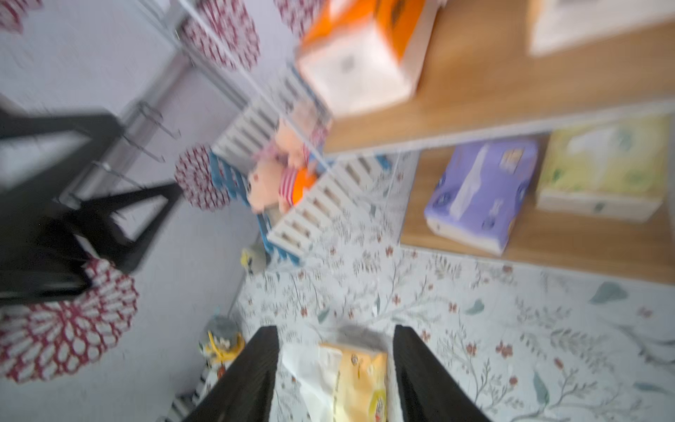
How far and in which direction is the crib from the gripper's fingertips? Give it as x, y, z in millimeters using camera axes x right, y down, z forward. -97, 0, 411
